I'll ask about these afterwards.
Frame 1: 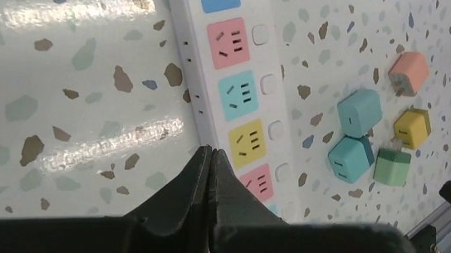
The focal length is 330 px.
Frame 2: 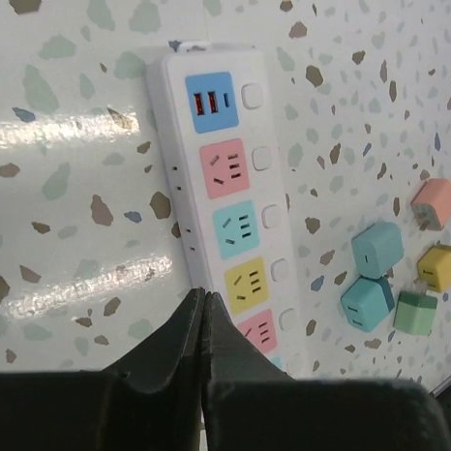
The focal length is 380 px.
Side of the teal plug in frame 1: right.
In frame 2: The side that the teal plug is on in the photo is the right.
